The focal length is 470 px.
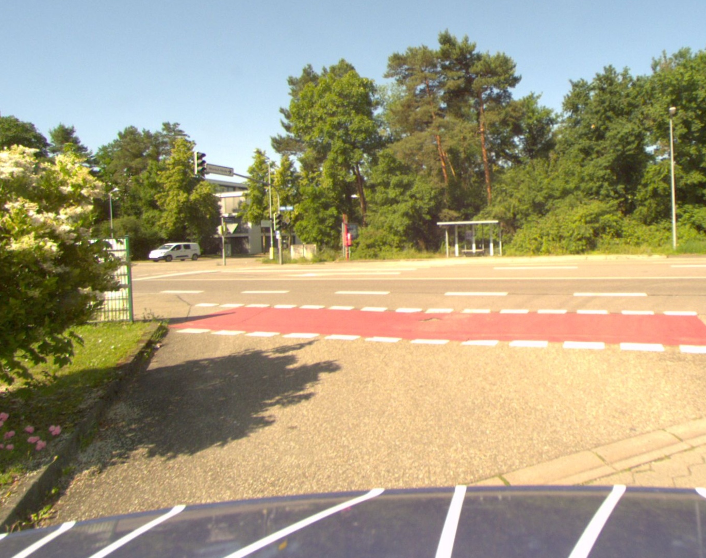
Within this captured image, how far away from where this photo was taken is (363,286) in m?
14.2

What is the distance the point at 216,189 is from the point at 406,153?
36149 mm

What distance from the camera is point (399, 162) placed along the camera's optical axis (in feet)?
111

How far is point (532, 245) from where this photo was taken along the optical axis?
2900 cm

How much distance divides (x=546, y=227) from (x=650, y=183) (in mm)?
8957

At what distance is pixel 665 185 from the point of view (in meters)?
27.5

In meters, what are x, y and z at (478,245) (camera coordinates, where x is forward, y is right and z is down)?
(32.77, 9.27, -2.38)

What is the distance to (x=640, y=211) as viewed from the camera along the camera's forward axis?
30.0m

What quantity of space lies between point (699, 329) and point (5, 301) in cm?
788

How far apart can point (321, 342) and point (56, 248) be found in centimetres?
444

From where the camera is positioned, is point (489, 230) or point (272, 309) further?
point (489, 230)

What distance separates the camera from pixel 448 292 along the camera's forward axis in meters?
11.9

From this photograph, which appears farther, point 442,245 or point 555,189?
point 442,245

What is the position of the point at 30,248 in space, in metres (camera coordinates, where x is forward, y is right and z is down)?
(3.52, -1.95, -0.21)

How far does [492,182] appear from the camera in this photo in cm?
3858

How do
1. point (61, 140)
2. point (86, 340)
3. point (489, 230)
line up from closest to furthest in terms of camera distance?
point (86, 340) → point (489, 230) → point (61, 140)

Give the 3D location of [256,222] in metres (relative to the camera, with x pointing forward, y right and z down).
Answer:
(67.44, -11.90, -7.73)

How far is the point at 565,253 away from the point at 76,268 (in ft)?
91.8

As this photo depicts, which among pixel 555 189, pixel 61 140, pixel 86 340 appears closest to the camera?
pixel 86 340

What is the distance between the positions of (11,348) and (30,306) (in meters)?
0.30

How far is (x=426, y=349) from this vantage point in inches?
272

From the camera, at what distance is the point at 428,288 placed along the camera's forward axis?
42.4ft

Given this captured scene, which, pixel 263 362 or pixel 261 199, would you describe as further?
pixel 261 199
